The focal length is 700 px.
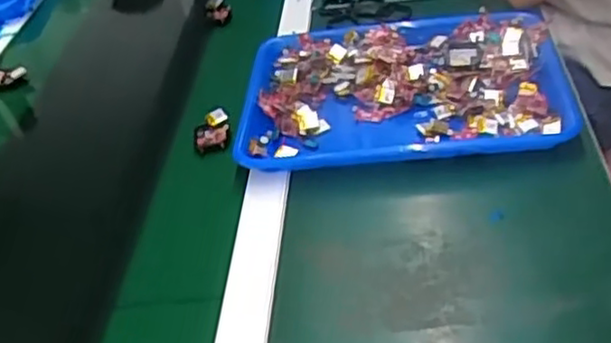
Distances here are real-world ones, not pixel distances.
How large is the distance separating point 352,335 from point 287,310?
0.191ft

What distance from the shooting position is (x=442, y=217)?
605 millimetres

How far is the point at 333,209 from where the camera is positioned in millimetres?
645

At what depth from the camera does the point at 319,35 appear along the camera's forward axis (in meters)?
0.827

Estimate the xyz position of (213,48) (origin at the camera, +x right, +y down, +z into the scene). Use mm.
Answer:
(-122, -165, 957)

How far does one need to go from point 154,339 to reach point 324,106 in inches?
11.55

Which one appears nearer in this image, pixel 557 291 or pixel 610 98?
pixel 557 291

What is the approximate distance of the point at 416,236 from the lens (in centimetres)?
59.1

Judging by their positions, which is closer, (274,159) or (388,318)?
(388,318)

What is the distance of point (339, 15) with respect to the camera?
35.98 inches

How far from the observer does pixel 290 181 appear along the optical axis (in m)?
0.672

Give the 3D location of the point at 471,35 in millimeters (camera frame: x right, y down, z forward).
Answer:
(187, -153, 775)

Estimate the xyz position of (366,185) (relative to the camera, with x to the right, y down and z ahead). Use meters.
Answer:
(0.059, 0.013, 0.667)

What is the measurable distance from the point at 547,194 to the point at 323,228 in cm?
20.3

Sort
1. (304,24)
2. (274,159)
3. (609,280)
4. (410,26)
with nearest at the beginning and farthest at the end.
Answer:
(609,280), (274,159), (410,26), (304,24)

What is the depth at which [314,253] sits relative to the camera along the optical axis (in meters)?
0.595

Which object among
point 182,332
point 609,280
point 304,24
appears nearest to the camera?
point 609,280

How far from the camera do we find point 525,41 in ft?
2.438

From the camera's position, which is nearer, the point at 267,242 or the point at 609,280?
the point at 609,280

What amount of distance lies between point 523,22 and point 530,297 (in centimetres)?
37.0

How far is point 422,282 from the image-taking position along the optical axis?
1.812 ft

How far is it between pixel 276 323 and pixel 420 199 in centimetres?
17.8

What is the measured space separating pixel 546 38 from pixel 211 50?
44.3cm
